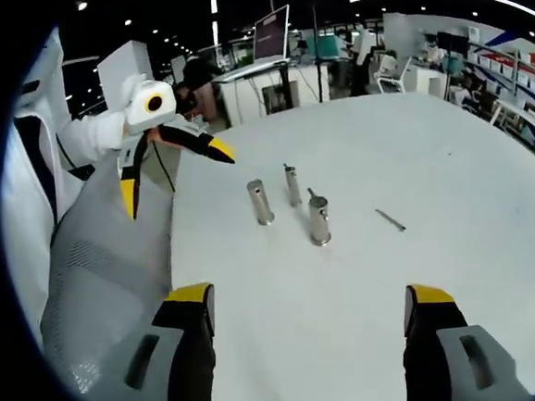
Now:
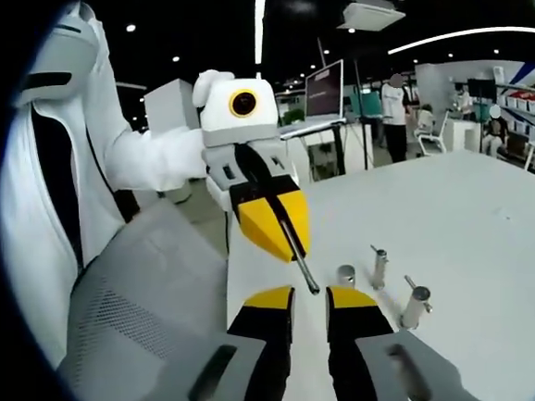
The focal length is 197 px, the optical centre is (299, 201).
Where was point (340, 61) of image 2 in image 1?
[285, 6]
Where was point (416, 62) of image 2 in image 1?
[384, 10]
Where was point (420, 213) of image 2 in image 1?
[353, 141]
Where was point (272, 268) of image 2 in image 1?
[208, 196]
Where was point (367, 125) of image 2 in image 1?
[323, 66]
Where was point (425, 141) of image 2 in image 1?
[386, 84]
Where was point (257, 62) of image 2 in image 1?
[214, 11]
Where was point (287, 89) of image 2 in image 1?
[245, 35]
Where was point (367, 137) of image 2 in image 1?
[323, 77]
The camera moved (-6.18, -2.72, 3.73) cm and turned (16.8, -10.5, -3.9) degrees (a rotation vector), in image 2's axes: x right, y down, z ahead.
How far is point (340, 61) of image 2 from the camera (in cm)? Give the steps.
Same point in image 1: (285, 6)
Lens distortion: too large to triangulate
Estimated depth ≈ 60.1 cm
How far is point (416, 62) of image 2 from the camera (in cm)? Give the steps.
Same point in image 1: (384, 10)
Lens distortion: too large to triangulate
Estimated depth ≈ 369.3 cm
